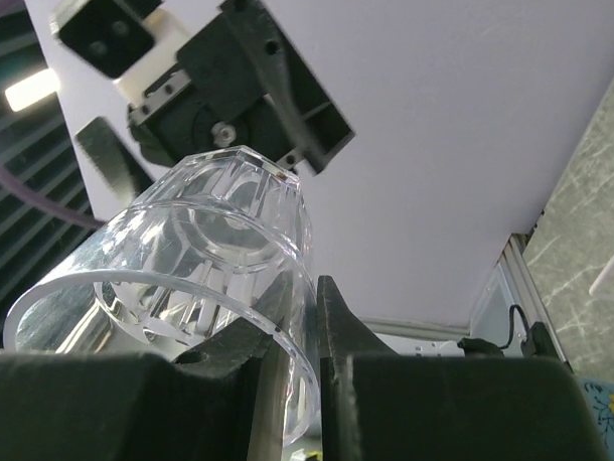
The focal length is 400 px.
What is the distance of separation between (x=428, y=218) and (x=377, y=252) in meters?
0.129

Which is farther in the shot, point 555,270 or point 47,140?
point 47,140

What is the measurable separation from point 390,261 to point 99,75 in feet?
2.102

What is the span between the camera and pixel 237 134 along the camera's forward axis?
0.256 meters

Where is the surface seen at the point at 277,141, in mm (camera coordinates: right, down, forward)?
(-19, -58, 259)

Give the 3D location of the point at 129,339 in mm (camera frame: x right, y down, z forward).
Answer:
(-66, 41, 149)

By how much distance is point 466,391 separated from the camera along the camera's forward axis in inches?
1.22

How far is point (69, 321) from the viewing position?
12.8 cm

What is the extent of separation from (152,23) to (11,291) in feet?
9.755

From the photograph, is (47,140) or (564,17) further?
(47,140)

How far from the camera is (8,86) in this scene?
221.9 cm

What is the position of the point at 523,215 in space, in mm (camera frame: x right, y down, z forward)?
(404, -27, 720)

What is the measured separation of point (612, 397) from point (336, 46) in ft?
1.783

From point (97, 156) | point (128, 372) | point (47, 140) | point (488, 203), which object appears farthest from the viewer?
point (47, 140)

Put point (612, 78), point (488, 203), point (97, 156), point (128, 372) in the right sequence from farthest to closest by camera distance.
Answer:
1. point (488, 203)
2. point (612, 78)
3. point (97, 156)
4. point (128, 372)

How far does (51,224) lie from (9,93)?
3.160 feet

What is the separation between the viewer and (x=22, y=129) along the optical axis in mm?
2350

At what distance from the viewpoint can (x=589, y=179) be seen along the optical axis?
21.22 inches

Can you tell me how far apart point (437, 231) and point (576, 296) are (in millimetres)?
279

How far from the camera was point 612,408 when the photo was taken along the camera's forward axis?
1.126 feet

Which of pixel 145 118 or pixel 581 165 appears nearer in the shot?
pixel 145 118

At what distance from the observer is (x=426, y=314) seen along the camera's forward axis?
92.2cm

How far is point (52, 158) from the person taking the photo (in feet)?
8.496
